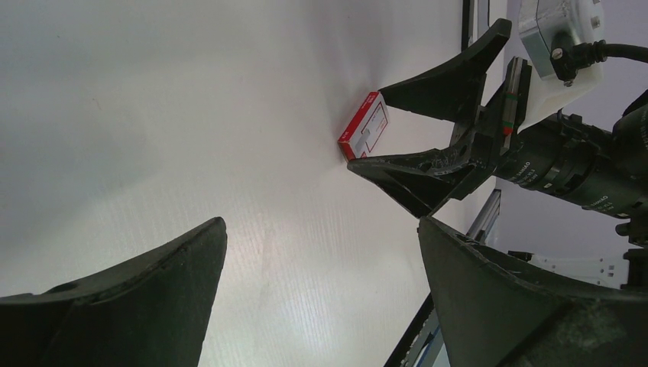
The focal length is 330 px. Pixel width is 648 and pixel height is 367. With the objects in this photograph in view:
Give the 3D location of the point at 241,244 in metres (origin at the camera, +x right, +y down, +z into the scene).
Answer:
(-0.055, 0.037, 0.213)

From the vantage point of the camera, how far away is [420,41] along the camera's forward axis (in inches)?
15.44

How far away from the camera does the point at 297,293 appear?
266mm

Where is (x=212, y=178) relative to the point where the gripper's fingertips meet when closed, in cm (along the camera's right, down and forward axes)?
(-6.4, -2.2, 4.1)

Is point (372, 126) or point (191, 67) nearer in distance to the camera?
point (191, 67)

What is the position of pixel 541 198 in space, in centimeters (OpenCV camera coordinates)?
(58.0, 3.2, 88.3)

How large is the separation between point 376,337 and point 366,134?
0.251m

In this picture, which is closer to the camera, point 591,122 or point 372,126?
point 372,126

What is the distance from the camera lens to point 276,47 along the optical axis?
0.705 feet

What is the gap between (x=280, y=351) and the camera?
257mm

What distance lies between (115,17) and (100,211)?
8.5cm

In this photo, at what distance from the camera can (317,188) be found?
0.269 metres

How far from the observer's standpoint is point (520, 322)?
0.238ft

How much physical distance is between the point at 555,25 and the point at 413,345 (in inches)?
18.71

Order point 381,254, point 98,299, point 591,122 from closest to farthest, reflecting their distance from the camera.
point 98,299 < point 381,254 < point 591,122

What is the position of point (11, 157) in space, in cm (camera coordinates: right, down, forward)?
(-11.7, -1.1, 12.1)

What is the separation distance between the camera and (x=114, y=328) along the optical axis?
0.070 metres

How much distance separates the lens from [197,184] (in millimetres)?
183

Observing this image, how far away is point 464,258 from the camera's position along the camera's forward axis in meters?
0.100

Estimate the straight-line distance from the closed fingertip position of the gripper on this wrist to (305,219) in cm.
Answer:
11.3

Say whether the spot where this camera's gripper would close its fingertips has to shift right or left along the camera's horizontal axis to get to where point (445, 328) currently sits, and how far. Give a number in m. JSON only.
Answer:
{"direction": "right", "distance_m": 0.045}

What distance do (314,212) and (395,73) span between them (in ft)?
0.601

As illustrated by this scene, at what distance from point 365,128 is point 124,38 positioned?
194mm

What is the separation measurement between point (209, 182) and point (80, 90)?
7.4 centimetres

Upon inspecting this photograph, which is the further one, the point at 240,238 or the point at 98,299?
the point at 240,238

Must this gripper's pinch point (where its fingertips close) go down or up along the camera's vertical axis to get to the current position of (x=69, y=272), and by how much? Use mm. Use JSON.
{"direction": "down", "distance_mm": 20}

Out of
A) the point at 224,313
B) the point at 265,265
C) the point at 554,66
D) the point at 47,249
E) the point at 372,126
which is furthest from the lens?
the point at 372,126
